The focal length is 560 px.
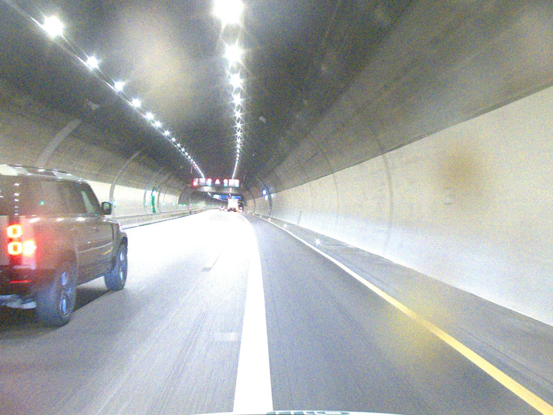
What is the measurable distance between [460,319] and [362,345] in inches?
71.3

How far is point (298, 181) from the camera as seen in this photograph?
4245cm

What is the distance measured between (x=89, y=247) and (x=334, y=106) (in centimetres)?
1307

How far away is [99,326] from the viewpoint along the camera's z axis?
7016 millimetres

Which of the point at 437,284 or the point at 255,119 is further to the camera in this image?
the point at 255,119

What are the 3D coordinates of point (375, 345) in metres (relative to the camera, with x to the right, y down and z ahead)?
(1.09, 1.45, 6.14)

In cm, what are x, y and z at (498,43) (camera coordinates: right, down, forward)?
(322, -226, 807)

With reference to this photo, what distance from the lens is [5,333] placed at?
553 centimetres

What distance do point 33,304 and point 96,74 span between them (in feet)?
76.8

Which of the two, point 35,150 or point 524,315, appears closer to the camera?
point 524,315

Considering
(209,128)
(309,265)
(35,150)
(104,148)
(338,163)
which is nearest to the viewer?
(309,265)

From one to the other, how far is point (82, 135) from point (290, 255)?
910 inches

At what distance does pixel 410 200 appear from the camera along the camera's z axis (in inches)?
585

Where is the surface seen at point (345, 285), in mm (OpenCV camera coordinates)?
(1322, 1416, 10654)

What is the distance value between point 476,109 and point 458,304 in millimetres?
3396

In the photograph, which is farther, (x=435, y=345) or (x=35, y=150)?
(x=35, y=150)

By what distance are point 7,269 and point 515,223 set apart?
728 cm

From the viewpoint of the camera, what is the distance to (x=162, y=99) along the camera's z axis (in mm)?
36595

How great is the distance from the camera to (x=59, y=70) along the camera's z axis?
24.7 meters

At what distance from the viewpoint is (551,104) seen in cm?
743

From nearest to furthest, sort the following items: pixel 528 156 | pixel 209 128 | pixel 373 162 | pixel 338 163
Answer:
pixel 528 156 → pixel 373 162 → pixel 338 163 → pixel 209 128

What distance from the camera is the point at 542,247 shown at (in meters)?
8.01

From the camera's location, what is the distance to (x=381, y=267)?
1317 cm
